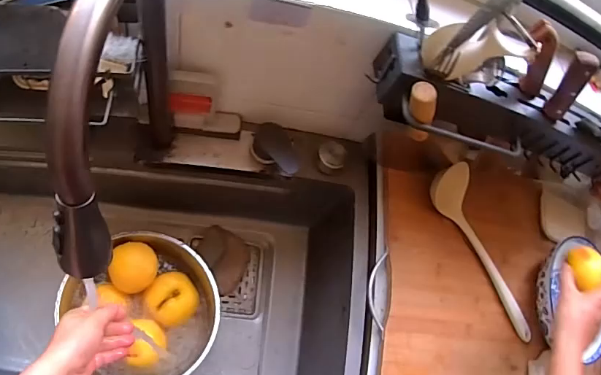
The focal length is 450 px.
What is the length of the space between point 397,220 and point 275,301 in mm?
281

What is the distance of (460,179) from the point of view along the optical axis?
0.647m

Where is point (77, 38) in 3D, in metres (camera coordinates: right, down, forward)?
(-0.120, -0.091, 0.227)

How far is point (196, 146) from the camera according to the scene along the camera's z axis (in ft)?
2.064

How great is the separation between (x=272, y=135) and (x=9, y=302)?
1.777 ft

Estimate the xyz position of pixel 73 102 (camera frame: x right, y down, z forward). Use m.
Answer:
(-0.126, -0.054, 0.233)

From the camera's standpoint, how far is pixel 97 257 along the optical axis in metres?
0.336

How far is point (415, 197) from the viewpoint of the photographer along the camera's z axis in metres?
0.647

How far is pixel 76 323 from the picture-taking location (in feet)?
1.324

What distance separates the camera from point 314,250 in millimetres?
810

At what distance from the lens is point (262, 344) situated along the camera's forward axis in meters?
0.747

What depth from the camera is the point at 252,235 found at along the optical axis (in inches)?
31.75

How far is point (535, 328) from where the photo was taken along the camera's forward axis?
633mm

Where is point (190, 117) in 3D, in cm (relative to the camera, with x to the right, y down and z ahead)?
(-14.5, -9.7, 59.6)
